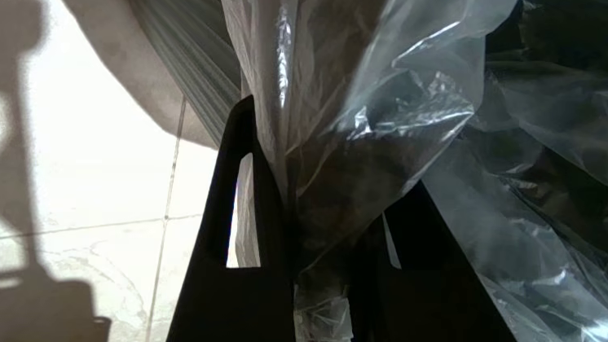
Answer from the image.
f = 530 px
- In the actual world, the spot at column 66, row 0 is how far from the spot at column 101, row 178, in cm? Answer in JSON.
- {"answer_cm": 15}
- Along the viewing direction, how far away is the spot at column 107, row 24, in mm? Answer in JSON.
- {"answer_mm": 358}
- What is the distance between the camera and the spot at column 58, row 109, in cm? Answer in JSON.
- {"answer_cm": 37}
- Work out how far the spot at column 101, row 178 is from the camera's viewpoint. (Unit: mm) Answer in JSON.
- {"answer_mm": 428}
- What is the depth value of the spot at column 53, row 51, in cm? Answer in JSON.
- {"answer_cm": 35}
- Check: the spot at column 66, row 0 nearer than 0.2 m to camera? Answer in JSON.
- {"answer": false}
